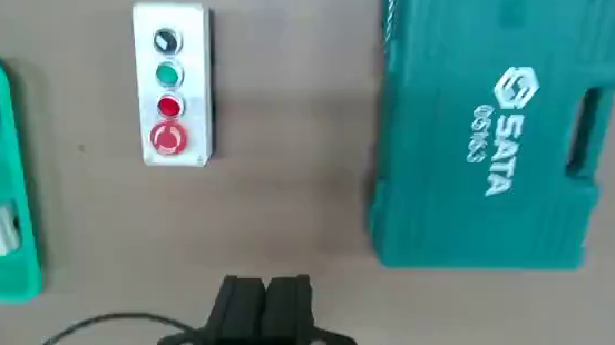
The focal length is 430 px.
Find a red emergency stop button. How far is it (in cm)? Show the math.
Pixel: (168, 135)
Endpoints: (150, 138), (187, 138)
Apparent size = 187 − 150 = 37 px
Real size ≈ 3.9 cm
Depth = focal length × real size / apparent size = 430 × 3.9 / 37 = 45.3 cm
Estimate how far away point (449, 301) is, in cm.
61.6
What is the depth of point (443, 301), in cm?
61.6
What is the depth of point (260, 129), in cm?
53.6
